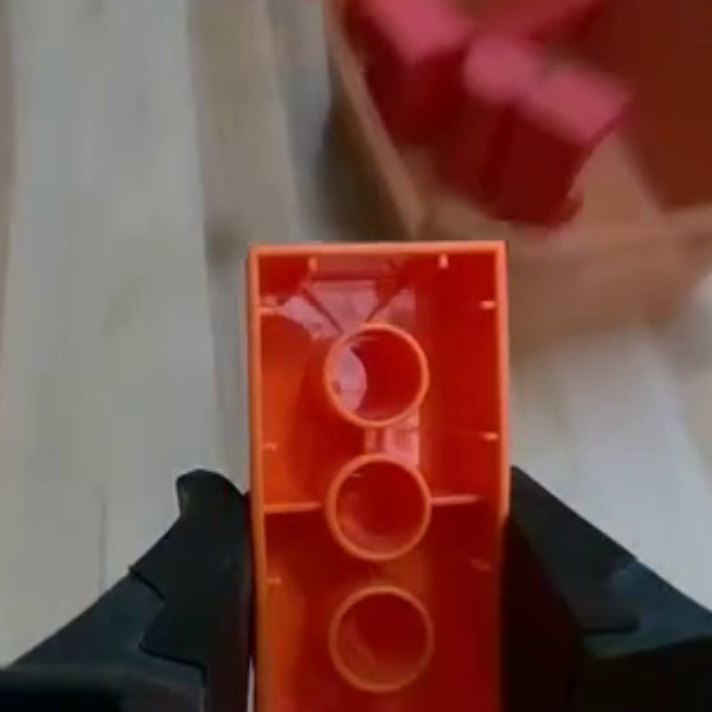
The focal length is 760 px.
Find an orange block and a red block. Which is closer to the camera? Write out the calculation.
Orange block: at (374, 313), depth ~ 9.6 cm
Red block: at (570, 110), depth ~ 28.2 cm
Compare the depths: 9.6 < 28.2
Closer to the camera: orange block
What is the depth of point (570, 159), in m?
0.289
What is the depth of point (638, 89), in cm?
33.0
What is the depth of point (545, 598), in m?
0.071
